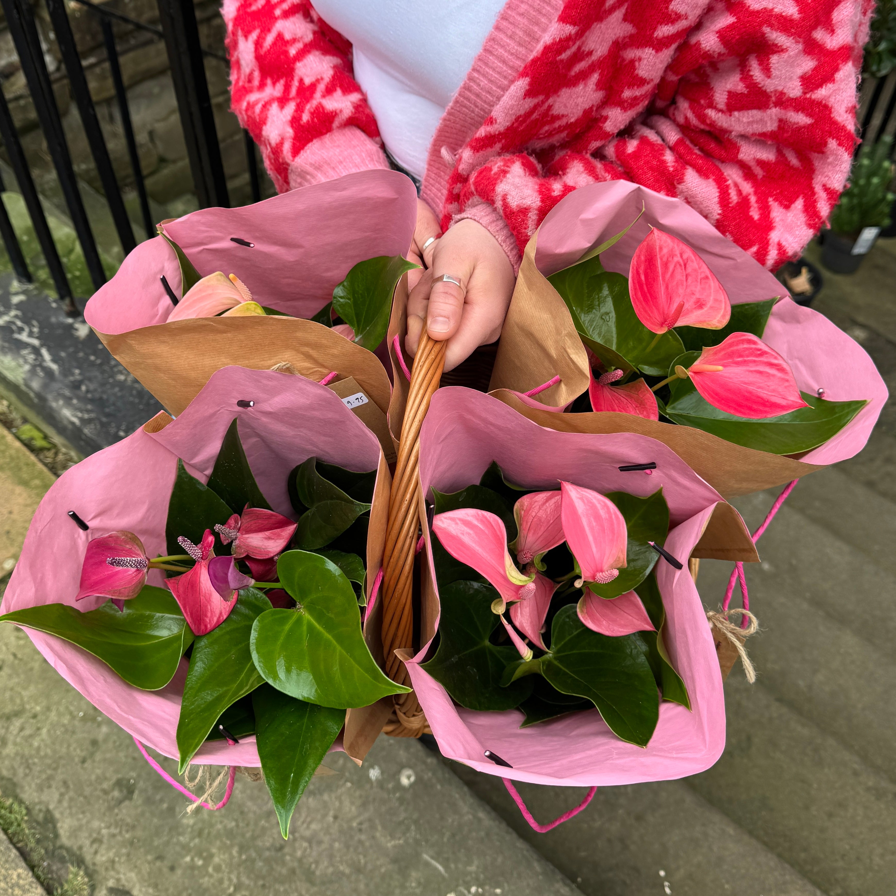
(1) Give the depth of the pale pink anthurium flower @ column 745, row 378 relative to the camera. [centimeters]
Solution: 63.7 centimeters
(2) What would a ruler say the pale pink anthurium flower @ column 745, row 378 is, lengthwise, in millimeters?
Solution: 90 millimeters
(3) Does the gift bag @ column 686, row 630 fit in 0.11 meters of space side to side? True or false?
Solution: false
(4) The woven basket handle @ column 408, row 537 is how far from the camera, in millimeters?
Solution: 641 millimeters
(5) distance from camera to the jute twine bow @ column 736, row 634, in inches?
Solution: 29.3 inches
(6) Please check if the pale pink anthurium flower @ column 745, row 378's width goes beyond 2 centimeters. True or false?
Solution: true
